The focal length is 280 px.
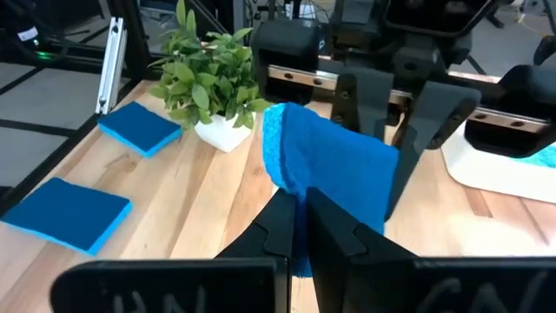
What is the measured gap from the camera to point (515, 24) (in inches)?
126.87

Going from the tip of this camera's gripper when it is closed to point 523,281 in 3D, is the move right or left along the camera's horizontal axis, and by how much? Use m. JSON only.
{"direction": "right", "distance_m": 0.019}

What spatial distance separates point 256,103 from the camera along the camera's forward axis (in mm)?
291

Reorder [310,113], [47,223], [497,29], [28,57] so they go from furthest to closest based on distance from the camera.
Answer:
[497,29] → [28,57] → [47,223] → [310,113]

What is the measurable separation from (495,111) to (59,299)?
0.681ft

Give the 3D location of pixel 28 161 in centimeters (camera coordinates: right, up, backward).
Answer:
(-123.5, -4.0, -138.8)

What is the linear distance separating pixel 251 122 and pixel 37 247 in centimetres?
24.5

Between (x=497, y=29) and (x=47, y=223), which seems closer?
(x=47, y=223)

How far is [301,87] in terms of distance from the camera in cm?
21.2

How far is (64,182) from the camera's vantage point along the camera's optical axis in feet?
1.046

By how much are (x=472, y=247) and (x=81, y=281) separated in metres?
0.365

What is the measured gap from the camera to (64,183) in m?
0.318

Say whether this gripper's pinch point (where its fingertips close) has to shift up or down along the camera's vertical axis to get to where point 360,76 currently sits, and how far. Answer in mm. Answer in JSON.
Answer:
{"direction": "up", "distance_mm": 61}

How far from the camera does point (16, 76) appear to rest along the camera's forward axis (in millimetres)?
1966

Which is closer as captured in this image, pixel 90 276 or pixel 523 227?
pixel 90 276

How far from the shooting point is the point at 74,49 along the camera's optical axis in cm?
53.8

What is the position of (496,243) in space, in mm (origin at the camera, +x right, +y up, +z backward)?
(241, -98, -305)

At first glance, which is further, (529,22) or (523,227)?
(529,22)

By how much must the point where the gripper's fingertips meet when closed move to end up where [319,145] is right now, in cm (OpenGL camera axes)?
(0.7, 2.2, -0.5)

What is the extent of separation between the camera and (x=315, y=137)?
11.3cm

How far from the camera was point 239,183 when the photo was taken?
1.140 ft

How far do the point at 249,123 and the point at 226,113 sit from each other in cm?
2.8

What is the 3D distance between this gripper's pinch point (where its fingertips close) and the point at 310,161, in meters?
0.016

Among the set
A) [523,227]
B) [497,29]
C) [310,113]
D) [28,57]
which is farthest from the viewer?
[497,29]

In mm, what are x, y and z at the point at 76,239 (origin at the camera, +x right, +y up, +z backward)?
(-195, -84, -271)

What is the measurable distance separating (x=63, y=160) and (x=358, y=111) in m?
0.377

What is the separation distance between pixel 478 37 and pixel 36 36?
3599 millimetres
